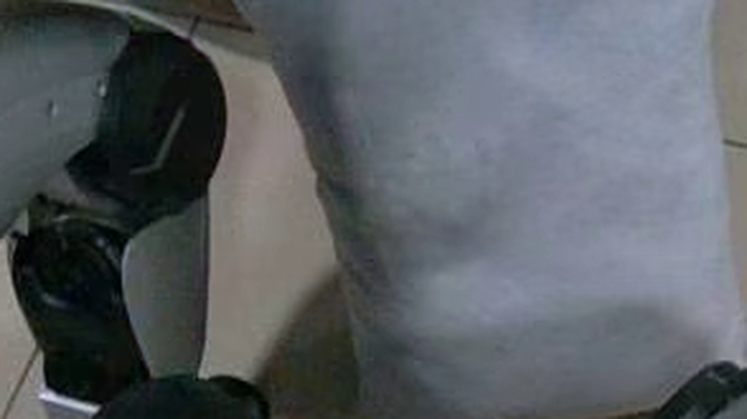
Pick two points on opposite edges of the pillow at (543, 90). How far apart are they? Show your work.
Actual span ≈ 20.5 cm
Opposite edges: (290, 103), (714, 82)
Span in pixels = √((714 − 290)² + (103 − 82)²) = 425 px
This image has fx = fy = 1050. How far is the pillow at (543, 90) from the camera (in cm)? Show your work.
Distance from the camera = focal length × actual span / span in pixels = 1050 × 20.5 / 425 = 50.6 cm
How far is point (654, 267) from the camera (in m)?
0.56
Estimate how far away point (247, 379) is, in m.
0.71
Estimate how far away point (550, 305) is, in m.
0.56
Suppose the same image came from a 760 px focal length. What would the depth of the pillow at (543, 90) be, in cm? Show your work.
Distance from the camera = focal length × actual span / span in pixels = 760 × 20.5 / 425 = 36.7 cm
